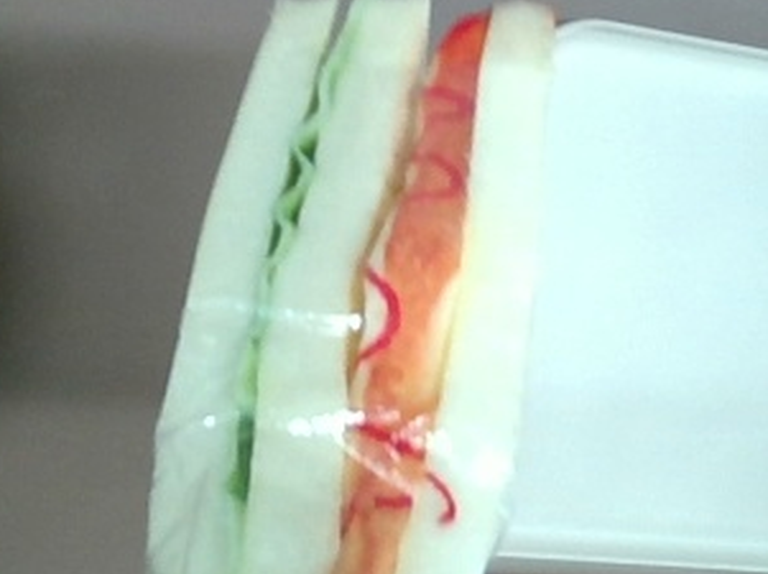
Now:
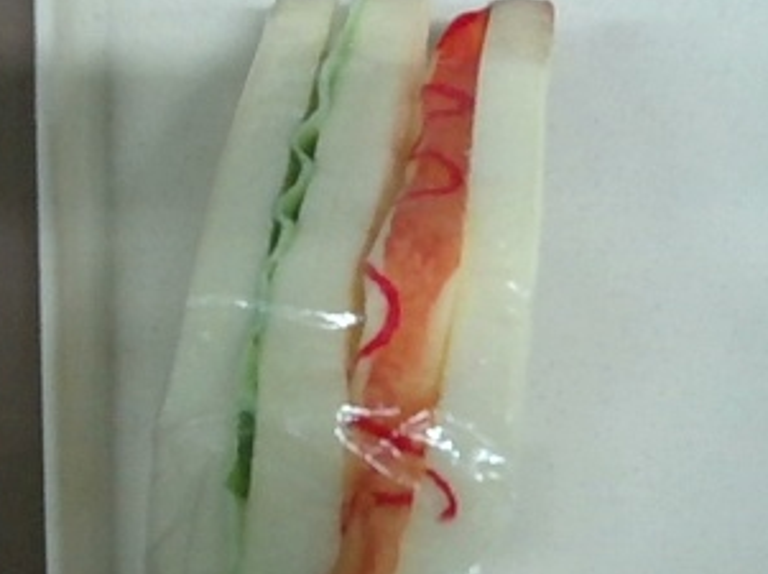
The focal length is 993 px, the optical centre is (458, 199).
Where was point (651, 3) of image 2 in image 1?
[755, 136]
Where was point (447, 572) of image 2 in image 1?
moved
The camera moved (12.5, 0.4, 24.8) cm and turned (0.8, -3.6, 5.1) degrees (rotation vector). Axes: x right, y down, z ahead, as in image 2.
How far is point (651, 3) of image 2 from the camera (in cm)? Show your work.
Same point in image 1: (755, 136)
Lens distortion: small
Without the rotation = (755, 136) rotated by (-0.8, 3.6, -5.1) degrees = (818, 119)
Shift in x = 818 - 651 = 167 px
Pixels from centre = 818 - 458 = 360 px
Depth = (focal length * move right - pixels from centre * move ahead) / shift = (993 * 12.5 - 360 * 24.8) / 167 = (12412.5 - 8928) / 167 = 3484.5 / 167 = 20.9 cm
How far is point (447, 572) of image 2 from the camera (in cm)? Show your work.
Same point in image 1: it moved, so can't triangulate
Estimated depth: about 11.7 cm
